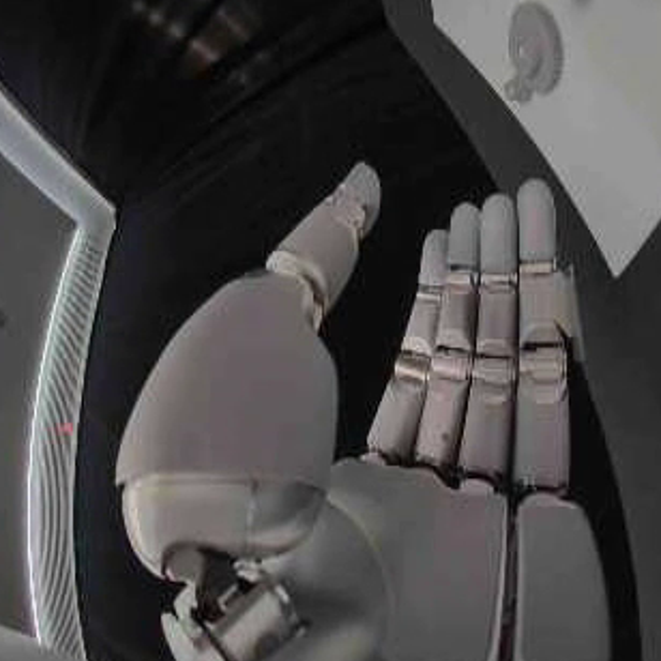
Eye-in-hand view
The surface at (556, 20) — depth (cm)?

around 12.0 cm

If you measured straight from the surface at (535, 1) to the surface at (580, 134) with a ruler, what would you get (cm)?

around 9.1 cm

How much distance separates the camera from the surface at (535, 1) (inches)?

around 5.1 in

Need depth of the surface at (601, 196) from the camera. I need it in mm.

around 153 mm

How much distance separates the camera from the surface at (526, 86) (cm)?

around 17.7 cm

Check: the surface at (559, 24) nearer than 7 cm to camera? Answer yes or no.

no

